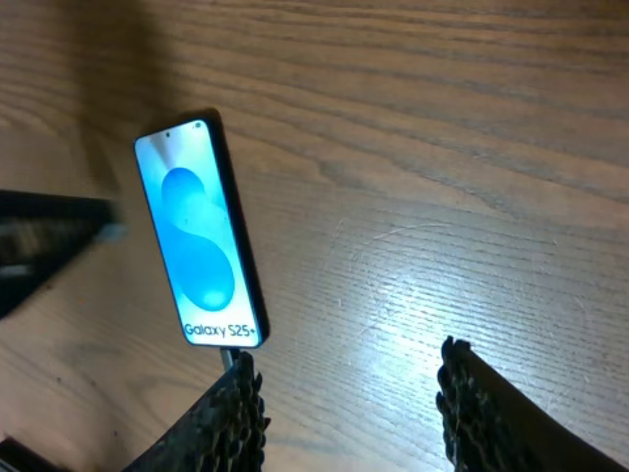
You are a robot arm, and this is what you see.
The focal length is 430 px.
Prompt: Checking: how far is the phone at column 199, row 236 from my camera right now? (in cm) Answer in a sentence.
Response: From the viewpoint of this photo, the phone at column 199, row 236 is 29.3 centimetres away.

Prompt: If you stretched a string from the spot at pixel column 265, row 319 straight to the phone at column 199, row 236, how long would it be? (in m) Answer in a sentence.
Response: distance from the spot at pixel column 265, row 319 to the phone at column 199, row 236 is roughly 0.072 metres

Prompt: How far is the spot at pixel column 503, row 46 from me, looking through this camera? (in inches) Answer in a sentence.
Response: The camera sees the spot at pixel column 503, row 46 at a depth of 7.4 inches.

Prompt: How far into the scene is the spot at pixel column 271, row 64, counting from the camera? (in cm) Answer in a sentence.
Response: From where the picture was taken, the spot at pixel column 271, row 64 is about 24.5 centimetres away.

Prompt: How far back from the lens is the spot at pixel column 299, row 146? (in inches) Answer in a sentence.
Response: Seen from the camera, the spot at pixel column 299, row 146 lies at a depth of 9.8 inches.

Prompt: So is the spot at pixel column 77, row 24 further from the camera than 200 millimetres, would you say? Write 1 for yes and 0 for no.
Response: 1

